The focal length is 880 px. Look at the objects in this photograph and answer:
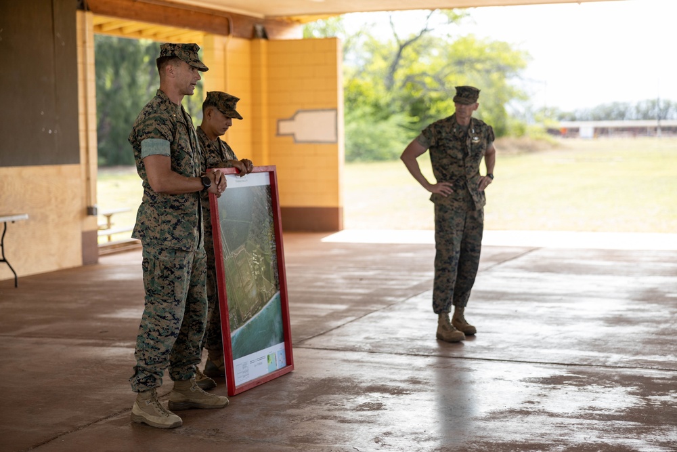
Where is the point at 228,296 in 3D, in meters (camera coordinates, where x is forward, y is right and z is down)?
(4.94, -0.61, 0.39)

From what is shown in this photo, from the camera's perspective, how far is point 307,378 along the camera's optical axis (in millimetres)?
5285

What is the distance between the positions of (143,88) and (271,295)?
2409 centimetres

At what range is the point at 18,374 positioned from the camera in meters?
5.50

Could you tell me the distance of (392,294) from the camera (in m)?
8.30

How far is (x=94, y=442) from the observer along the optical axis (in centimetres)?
420

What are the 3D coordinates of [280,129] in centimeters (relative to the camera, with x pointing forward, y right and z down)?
(1441, -94, -158)

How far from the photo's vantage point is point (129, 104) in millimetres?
27922

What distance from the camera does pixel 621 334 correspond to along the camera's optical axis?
645cm

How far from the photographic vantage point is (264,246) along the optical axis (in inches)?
209

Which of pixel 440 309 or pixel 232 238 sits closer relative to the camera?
pixel 232 238

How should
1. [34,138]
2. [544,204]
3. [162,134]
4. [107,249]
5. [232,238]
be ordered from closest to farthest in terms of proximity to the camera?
1. [162,134]
2. [232,238]
3. [34,138]
4. [107,249]
5. [544,204]

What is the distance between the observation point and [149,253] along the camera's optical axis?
171 inches

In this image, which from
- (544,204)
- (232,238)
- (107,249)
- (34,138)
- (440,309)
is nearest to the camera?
(232,238)

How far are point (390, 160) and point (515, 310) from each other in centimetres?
1825

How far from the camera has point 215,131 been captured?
512 cm

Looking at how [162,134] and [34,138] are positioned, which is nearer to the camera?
[162,134]

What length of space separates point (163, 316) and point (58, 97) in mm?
6678

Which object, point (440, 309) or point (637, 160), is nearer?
point (440, 309)

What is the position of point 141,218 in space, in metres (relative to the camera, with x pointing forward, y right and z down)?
(4.36, -0.97, -0.04)

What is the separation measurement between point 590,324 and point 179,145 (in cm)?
384

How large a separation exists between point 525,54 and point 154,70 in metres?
12.3

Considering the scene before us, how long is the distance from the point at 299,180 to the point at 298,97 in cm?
135
